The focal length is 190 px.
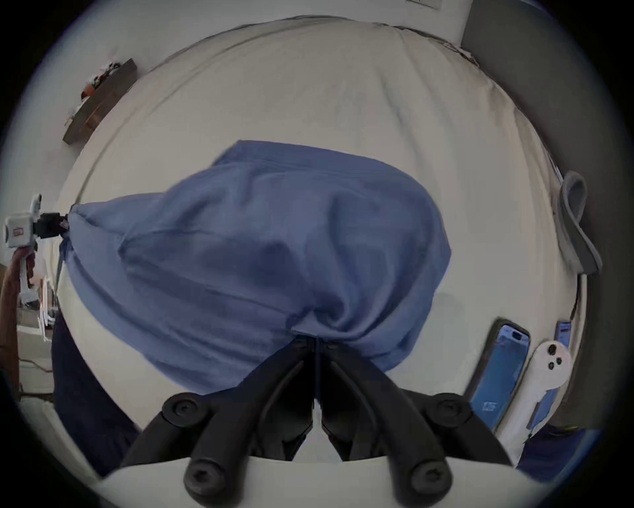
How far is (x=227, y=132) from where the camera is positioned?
0.490 ft

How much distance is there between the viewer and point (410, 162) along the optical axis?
0.140 m

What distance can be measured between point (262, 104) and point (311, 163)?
11.8cm

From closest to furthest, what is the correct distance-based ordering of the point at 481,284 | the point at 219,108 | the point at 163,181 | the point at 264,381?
the point at 264,381 < the point at 481,284 < the point at 163,181 < the point at 219,108

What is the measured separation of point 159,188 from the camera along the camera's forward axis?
0.446ft

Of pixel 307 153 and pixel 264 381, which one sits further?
pixel 307 153

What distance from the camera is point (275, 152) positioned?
0.435 ft

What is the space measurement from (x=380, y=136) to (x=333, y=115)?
50 mm

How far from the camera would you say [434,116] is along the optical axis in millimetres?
152

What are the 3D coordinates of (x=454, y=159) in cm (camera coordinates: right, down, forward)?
(13.9, -9.6, 14.1)

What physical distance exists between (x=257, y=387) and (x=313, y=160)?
0.468 ft

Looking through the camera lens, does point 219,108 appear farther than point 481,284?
Yes

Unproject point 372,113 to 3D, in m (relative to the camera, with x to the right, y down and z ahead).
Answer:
(0.057, -0.142, 0.150)

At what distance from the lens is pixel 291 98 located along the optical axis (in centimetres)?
16.1

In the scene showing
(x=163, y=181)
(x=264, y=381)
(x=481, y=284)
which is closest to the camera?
(x=264, y=381)

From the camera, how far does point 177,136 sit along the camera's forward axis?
158mm

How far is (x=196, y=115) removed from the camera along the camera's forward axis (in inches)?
6.55

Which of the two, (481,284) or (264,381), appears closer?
(264,381)

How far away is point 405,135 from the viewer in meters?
0.147

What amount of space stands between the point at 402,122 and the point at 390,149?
2.01 inches

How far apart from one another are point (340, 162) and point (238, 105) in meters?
0.156

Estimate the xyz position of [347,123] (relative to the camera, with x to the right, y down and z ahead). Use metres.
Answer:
(0.028, -0.120, 0.145)

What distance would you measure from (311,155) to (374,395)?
5.91 inches
